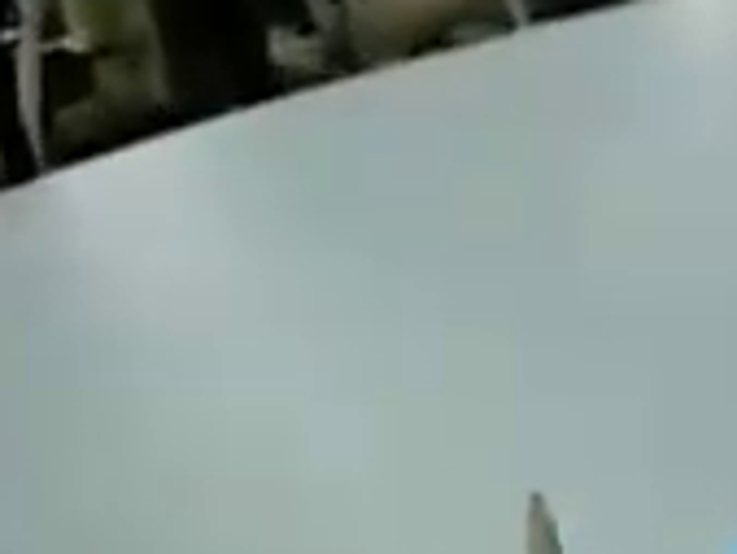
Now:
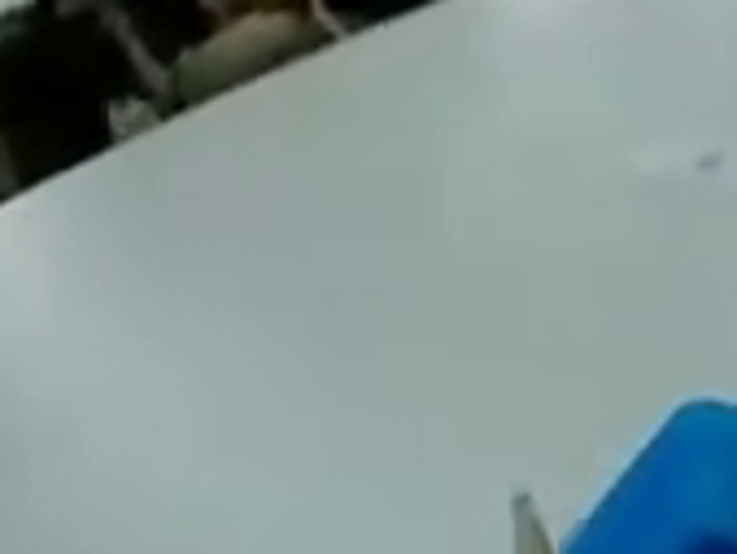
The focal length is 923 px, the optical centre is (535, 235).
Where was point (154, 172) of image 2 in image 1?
[294, 138]
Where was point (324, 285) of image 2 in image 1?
[453, 304]
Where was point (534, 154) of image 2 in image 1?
[681, 205]
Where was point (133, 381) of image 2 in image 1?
[250, 363]
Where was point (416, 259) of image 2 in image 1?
[547, 296]
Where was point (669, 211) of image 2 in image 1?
out of view
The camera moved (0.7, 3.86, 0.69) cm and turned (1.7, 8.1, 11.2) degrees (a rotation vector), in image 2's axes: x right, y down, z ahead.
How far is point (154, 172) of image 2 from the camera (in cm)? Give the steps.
In image 1: (294, 138)
Lens distortion: too large to triangulate
Depth ≈ 66.0 cm
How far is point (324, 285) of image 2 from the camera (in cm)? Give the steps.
In image 1: (453, 304)
Lens distortion: small
With the camera's turn undone = (453, 304) rotated by (-1.7, -8.1, -11.2) degrees = (338, 361)
Parallax in y = 361 - 285 = 76 px
Pixels from centre = 361 - 235 = 126 px
Depth = (focal length × move down - pixels from centre × move ahead) / parallax = (923 × 3.86 - 126 × 0.69) / 76 = (3562.78 - 86.94) / 76 = 3475.84 / 76 = 45.7 cm
